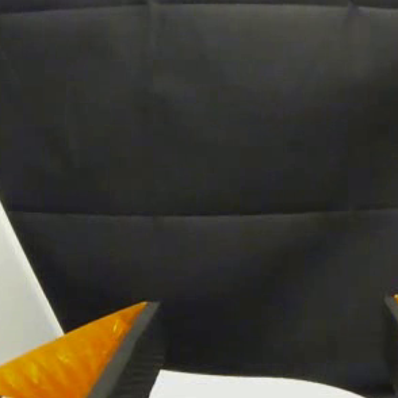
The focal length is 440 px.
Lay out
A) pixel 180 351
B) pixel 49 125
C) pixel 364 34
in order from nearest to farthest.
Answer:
pixel 364 34
pixel 49 125
pixel 180 351

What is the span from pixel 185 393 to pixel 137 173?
0.394 m

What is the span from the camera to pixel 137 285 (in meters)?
0.768

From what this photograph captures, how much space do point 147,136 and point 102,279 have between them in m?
0.302

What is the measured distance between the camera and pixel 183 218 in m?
0.730

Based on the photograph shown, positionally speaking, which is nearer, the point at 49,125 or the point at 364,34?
the point at 364,34

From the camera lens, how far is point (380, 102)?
65.7cm

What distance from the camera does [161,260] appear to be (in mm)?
752

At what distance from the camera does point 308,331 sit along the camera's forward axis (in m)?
0.778

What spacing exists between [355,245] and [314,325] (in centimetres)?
19.3

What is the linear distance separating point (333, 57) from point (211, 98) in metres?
0.210

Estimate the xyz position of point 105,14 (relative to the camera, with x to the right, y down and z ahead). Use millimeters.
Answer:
(-162, -336, 656)

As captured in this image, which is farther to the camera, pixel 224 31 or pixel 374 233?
pixel 374 233

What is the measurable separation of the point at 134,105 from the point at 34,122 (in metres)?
0.180

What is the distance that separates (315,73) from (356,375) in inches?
26.74

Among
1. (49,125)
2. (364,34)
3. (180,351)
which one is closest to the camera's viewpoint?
(364,34)

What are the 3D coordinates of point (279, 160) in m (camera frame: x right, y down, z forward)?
(0.127, -0.069, 0.695)

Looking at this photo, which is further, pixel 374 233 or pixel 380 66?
pixel 374 233

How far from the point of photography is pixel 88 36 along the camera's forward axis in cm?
66.7

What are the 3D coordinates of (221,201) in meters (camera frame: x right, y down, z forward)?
(0.035, 0.004, 0.718)

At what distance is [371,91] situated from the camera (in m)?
0.654

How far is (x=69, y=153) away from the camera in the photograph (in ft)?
2.352

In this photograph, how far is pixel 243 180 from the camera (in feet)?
2.321
